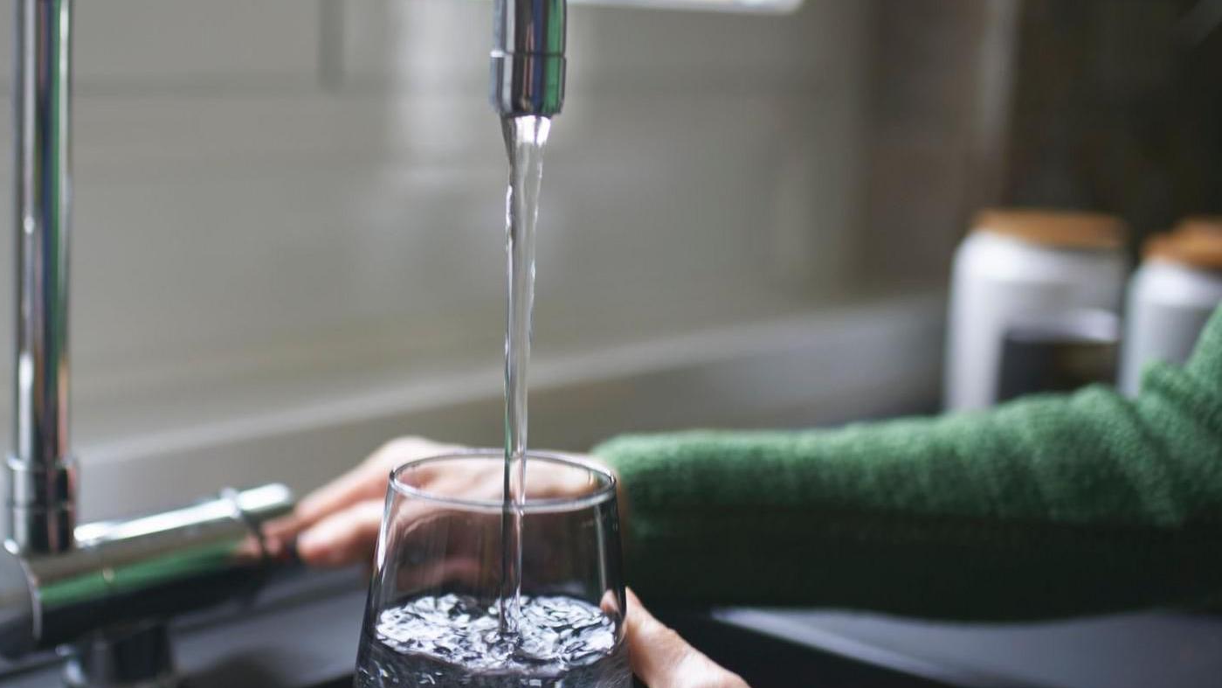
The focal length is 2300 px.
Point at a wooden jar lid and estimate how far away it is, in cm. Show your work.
Position in the image: (1056, 227)
Endpoints: (977, 220), (1124, 234)
Span in the image = sqrt((1124 - 977)**2 + (234 - 220)**2) = 148 px
Actual span ~ 8.3 cm
Depth = focal length * actual span / span in the image = 2300 * 8.3 / 148 = 129.0 cm
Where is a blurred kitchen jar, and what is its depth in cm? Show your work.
Position in the image: (1024, 287)
Endpoints: (947, 364), (1099, 213)
Span in the image = sqrt((1099 - 947)**2 + (364 - 213)**2) = 214 px
Actual span ~ 12.0 cm
Depth = focal length * actual span / span in the image = 2300 * 12.0 / 214 = 129.0 cm
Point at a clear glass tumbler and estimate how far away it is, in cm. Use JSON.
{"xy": [467, 594], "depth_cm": 74.4}
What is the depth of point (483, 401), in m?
1.161
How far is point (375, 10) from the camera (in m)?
1.196
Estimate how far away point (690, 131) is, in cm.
141.0
